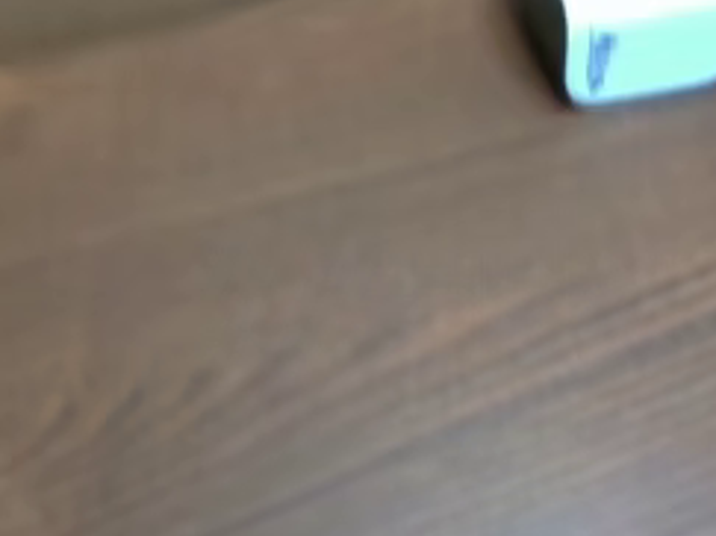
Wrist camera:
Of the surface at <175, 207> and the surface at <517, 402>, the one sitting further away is the surface at <175, 207>.
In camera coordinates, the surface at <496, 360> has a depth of 41 cm.
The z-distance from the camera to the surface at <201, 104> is 53 cm.
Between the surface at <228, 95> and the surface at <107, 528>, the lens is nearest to the surface at <107, 528>.
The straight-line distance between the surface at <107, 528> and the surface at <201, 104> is 25 cm.
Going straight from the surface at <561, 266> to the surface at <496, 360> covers 6 cm.
